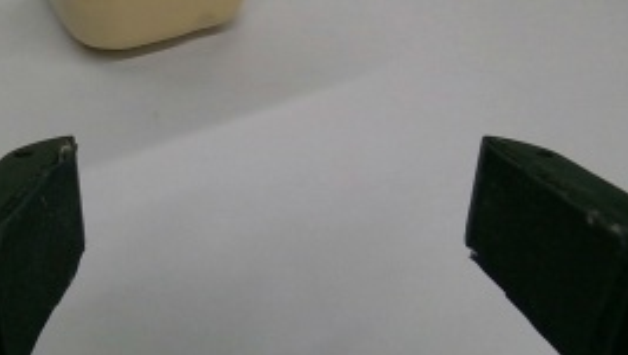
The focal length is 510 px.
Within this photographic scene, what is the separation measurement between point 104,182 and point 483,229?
4.94 inches

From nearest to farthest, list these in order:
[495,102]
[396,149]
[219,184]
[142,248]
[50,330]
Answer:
[50,330], [142,248], [219,184], [396,149], [495,102]

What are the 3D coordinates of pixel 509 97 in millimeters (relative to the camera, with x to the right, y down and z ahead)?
(89, -37, 250)

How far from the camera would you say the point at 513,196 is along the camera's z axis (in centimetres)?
9.4

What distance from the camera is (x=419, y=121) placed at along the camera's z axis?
226mm

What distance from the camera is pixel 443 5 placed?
28.9 centimetres

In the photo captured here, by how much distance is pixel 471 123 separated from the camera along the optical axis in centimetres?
23.2

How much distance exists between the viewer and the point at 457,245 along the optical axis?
189 mm

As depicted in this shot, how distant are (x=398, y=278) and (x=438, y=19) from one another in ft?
0.527

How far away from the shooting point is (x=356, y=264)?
17.4cm

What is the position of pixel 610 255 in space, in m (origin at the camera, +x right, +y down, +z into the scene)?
(0.040, 0.011, 0.076)

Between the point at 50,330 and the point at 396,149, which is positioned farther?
the point at 396,149

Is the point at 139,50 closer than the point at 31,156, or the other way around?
the point at 31,156

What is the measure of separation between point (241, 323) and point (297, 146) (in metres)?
0.076

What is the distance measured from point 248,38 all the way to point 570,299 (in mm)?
188

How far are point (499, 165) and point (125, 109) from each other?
0.480 feet

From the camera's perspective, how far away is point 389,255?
18.0cm

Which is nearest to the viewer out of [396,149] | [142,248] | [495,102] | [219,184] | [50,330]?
[50,330]

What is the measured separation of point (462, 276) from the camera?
0.181 meters

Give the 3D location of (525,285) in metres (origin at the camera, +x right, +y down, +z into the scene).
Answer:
(0.035, 0.018, 0.092)

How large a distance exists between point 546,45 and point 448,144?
107 millimetres

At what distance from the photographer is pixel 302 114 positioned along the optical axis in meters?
0.213

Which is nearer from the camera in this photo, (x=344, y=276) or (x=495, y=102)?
(x=344, y=276)
